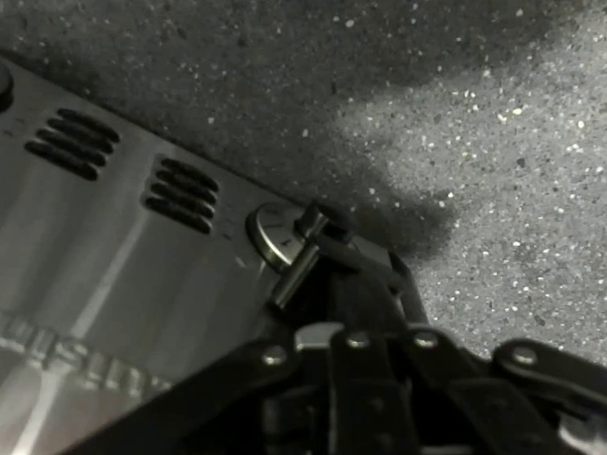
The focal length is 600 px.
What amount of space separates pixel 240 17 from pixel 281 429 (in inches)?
6.11

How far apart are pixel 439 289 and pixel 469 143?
7.5cm

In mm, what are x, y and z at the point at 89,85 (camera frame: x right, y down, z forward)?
(-84, -56, 229)

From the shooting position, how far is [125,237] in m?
0.17

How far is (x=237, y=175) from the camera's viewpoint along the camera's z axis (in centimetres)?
23.9

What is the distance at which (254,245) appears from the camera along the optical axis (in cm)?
19.9

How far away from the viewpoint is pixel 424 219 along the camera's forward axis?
0.27 meters

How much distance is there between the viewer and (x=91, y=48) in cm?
22.2

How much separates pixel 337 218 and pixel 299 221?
13 millimetres

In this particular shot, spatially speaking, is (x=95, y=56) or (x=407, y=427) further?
(x=95, y=56)

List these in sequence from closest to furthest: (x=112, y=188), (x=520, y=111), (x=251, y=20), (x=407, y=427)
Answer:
(x=407, y=427) < (x=112, y=188) < (x=251, y=20) < (x=520, y=111)

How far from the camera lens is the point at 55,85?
21.7cm

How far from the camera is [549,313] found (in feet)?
0.99

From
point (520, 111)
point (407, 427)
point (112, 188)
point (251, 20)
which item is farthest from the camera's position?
point (520, 111)

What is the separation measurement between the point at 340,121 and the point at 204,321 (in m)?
0.12

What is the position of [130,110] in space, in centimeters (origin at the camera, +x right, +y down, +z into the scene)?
(-6.9, -4.7, 23.5)

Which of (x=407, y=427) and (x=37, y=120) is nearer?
(x=407, y=427)

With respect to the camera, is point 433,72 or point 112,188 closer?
point 112,188

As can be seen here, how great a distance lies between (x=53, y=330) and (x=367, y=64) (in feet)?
0.51

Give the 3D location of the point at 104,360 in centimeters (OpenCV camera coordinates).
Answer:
(-4.5, 3.0, 13.0)

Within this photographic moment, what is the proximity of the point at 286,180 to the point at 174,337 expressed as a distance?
0.12 meters

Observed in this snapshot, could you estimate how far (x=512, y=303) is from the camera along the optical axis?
0.30 m

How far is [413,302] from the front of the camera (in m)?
0.24
